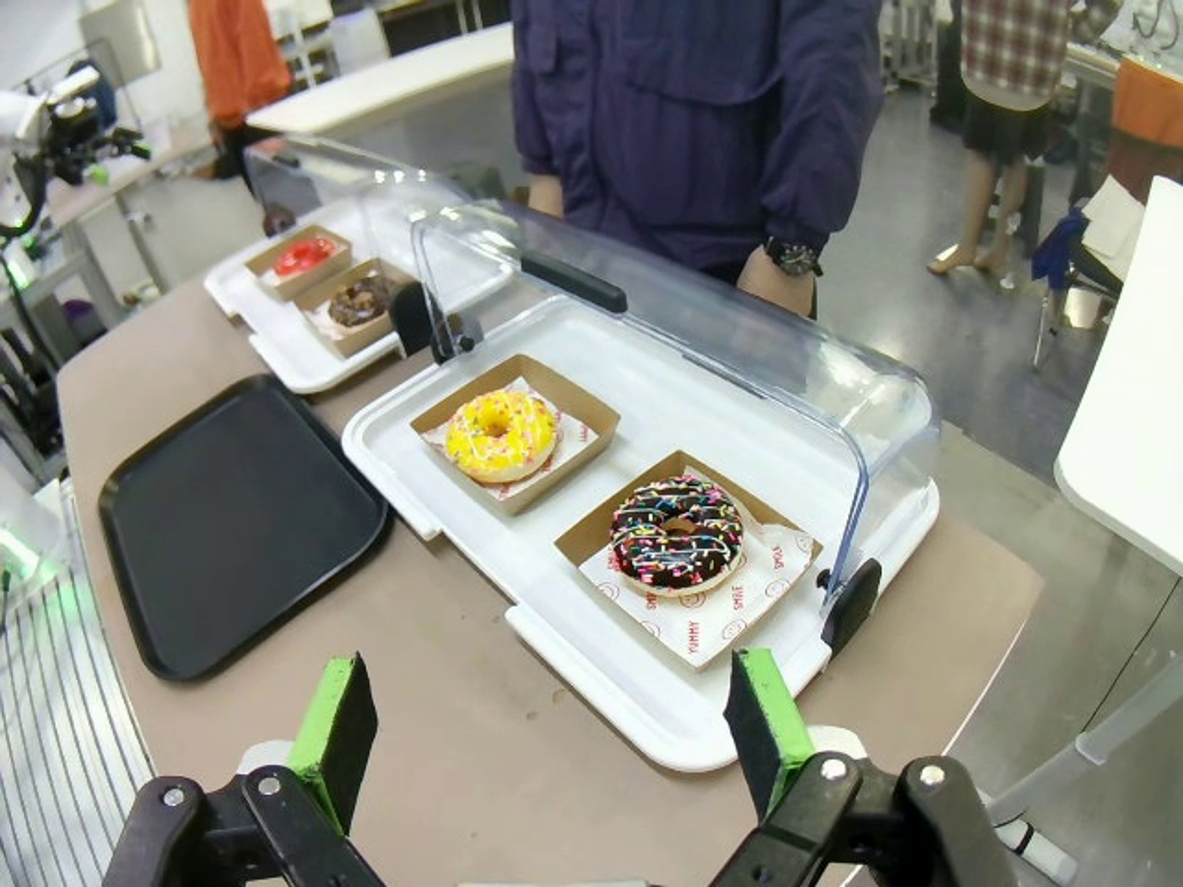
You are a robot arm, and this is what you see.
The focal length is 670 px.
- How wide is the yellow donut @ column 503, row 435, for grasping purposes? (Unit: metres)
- Looks like 0.092 metres.
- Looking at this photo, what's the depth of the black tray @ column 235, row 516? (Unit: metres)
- Depth: 0.570 metres.
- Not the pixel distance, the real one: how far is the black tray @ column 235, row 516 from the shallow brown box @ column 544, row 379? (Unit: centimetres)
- Straight line: 32.3 centimetres.
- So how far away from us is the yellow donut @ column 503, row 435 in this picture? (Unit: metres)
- Close to 0.558 metres.
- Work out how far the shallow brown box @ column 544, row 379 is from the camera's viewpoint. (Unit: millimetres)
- Roughly 615 millimetres.
